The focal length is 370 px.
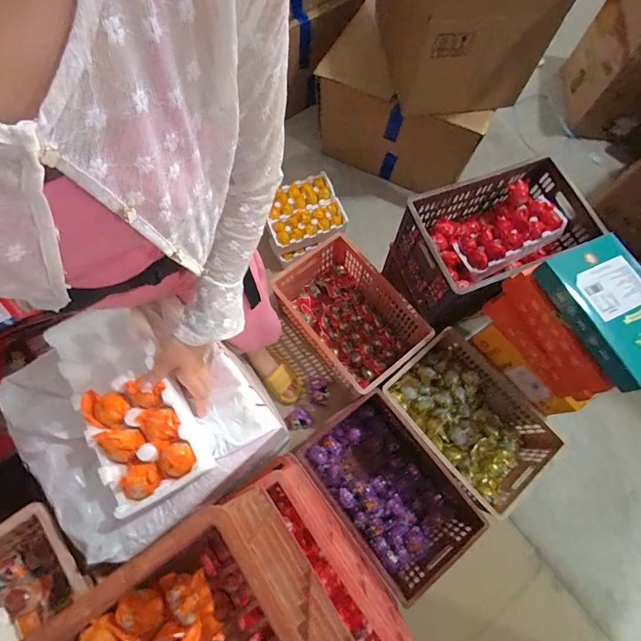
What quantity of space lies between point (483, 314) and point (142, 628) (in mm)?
1013

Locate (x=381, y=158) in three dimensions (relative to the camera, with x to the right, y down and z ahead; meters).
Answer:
(0.252, -0.672, 1.514)

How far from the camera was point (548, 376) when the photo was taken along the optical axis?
3.029 ft

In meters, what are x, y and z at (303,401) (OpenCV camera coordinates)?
(-0.062, 0.289, 1.305)

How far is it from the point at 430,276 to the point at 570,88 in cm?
125.9

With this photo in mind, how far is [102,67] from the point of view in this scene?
196mm

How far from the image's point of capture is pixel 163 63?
8.59 inches

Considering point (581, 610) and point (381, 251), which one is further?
point (381, 251)

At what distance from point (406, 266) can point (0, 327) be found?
1.212m

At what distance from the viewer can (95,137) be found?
220 mm

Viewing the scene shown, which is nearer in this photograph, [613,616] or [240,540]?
[240,540]

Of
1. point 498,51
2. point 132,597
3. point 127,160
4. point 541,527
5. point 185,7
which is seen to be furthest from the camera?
point 541,527

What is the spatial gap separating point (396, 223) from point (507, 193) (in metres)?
0.489

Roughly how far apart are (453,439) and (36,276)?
116.9cm

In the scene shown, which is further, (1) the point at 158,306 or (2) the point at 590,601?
(2) the point at 590,601

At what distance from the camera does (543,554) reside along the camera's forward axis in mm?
1201

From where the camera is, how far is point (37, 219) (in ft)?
0.773

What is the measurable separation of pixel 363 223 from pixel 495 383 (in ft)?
2.747

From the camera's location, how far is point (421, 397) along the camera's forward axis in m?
1.172

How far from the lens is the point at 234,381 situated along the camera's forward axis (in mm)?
590

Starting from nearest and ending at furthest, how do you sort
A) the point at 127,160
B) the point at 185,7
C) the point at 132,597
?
the point at 185,7, the point at 127,160, the point at 132,597

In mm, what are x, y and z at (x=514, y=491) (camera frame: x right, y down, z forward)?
(564, 499, 1063)

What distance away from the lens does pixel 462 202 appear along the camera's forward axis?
115.1 centimetres
